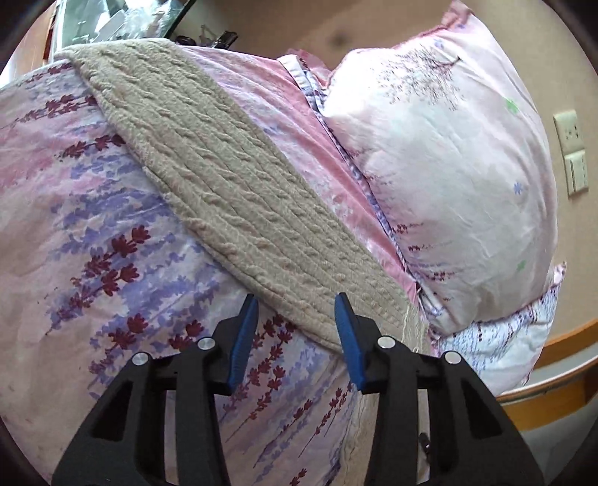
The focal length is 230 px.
What's the spatial distance between the spot at [438, 265] and the spot at [386, 165]?
(a) 16.7 centimetres
(b) 9.3 centimetres
(a)
the depth at the spot at [438, 265]?
(a) 11.2 centimetres
(b) 6.9 centimetres
(c) 29.3 centimetres
(d) 18.1 centimetres
(c)
How far into the scene is the spot at [410, 270], counting from the camera?
(a) 34.5 centimetres
(b) 8.2 centimetres
(c) 13.2 centimetres
(d) 21.3 centimetres
(a)
Need the farther of the spot at [369, 382] and the spot at [199, 168] from the camera.
(a) the spot at [199, 168]
(b) the spot at [369, 382]
(a)
For this image, determine the depth of the spot at [386, 165].
(a) 25.0 centimetres
(b) 11.9 centimetres
(a)
Guess how far the spot at [479, 295] is from the lens.
(a) 16.3 centimetres
(b) 28.8 centimetres
(b)
what is distance of the spot at [232, 354] to the camera
(a) 13.4 centimetres
(b) 7.3 centimetres
(c) 46.0 centimetres
(d) 24.9 centimetres
(b)
